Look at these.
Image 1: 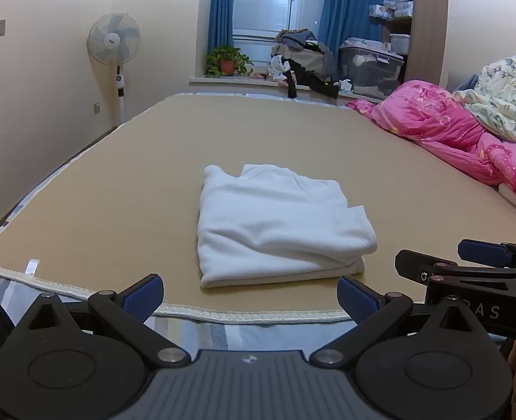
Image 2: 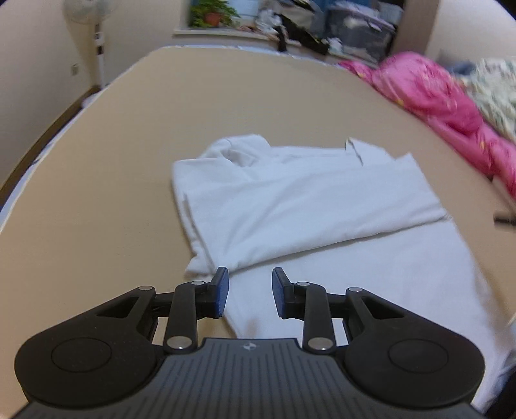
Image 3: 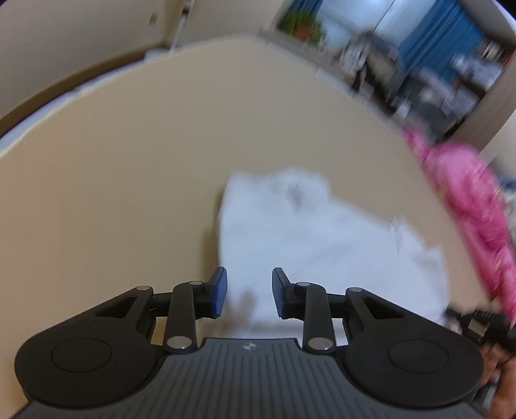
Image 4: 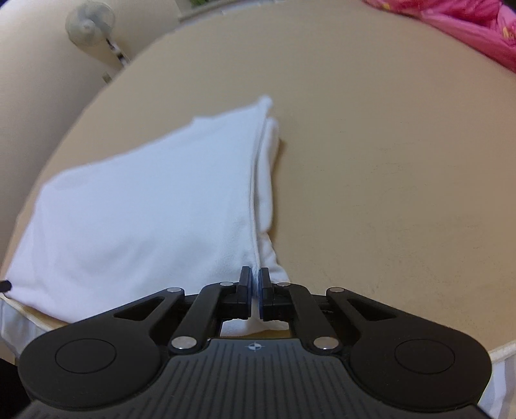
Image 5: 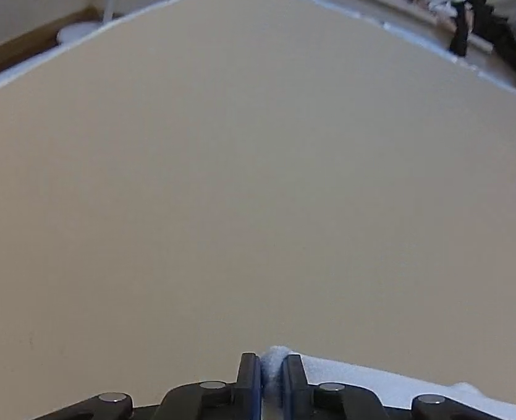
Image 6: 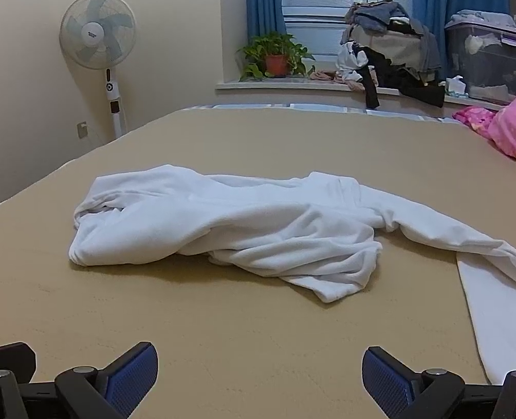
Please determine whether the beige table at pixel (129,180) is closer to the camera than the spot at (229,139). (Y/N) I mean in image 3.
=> Y
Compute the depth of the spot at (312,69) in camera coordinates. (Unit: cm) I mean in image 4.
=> Approx. 36.2 cm
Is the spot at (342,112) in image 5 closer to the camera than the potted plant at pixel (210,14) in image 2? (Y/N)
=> Y
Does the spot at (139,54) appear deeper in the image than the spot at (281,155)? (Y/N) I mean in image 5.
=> Y
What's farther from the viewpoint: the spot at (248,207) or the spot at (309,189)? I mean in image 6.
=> The spot at (309,189)
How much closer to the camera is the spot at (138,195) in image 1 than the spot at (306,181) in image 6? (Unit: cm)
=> 20.7 cm
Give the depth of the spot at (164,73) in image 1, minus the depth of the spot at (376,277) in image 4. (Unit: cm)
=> 180.7 cm
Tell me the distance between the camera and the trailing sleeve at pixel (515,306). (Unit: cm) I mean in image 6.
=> Approx. 34.8 cm
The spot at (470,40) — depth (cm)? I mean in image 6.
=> Approx. 177.7 cm
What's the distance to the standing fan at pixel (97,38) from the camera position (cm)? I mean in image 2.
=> Approx. 114.9 cm
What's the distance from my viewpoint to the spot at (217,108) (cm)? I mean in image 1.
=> Approx. 119.8 cm
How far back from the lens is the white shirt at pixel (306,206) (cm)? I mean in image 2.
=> Approx. 27.9 cm
